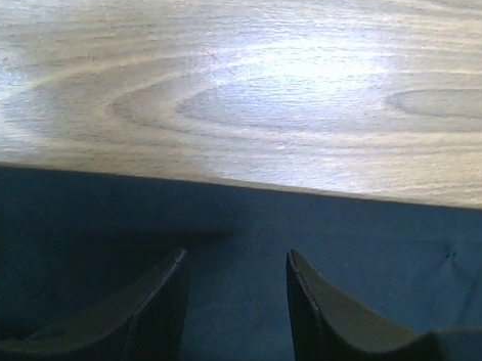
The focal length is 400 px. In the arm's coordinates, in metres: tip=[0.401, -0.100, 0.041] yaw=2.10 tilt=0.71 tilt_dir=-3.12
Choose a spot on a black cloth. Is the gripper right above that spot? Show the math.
Black cloth: pixel (26, 246)
Spot straight below the gripper: (228, 251)
Offset right in the image ~ -0.068 m
Offset up in the image ~ 0.013 m
Image right, in the arm's axes = (cos(yaw), sin(yaw)) = (cos(2.10), sin(2.10)) = (-0.505, 0.863)
Image up, in the arm's axes = (-sin(yaw), cos(yaw)) = (-0.863, -0.505)
Move = offset right * image right + offset up * image up = -0.068 * (-0.505, 0.863) + 0.013 * (-0.863, -0.505) = (0.023, -0.065) m
New position = tip + move = (0.401, -0.100) + (0.023, -0.065) = (0.424, -0.165) m
Length of the move = sqrt(0.023**2 + (-0.065)**2) = 0.069 m
Lined up (within 0.02 m)? 0.069 >= 0.02, so no
